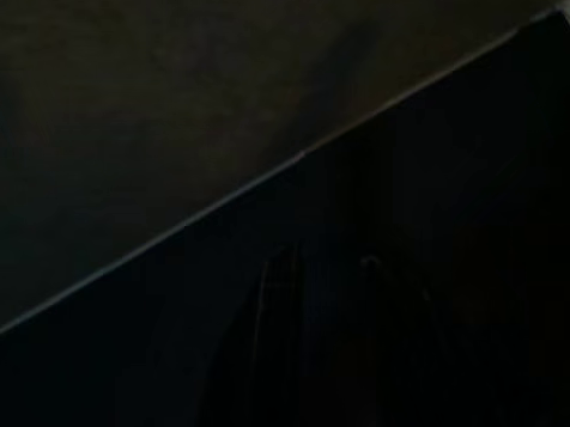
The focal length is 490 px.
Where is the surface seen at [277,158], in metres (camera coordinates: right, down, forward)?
(-0.010, -0.071, 0.609)

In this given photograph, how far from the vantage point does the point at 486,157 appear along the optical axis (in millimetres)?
665

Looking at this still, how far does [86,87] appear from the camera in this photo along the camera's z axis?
0.904 feet

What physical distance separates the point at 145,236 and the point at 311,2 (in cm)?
37.6

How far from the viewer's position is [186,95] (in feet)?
1.13

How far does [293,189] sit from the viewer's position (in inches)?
25.78

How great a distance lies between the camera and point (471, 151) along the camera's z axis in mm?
667

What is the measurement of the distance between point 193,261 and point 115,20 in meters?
0.42

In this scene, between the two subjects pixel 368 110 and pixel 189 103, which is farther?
pixel 368 110

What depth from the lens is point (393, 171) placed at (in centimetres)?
66.2

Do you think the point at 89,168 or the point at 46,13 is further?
the point at 89,168

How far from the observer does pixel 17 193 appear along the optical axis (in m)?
0.34

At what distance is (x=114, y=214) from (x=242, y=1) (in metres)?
0.27

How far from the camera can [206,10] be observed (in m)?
0.27

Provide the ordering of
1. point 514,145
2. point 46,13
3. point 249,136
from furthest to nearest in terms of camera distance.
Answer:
1. point 514,145
2. point 249,136
3. point 46,13

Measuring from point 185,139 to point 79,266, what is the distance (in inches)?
10.01

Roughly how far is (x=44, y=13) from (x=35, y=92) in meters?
0.06

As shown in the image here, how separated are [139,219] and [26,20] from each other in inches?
13.15

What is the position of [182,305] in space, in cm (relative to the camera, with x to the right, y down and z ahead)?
(-13.1, 11.8, 61.9)

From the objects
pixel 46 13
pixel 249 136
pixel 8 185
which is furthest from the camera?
pixel 249 136

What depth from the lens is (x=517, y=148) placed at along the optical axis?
66.7 cm

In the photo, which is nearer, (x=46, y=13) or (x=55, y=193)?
(x=46, y=13)

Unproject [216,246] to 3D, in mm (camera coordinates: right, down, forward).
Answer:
(-91, 44, 634)
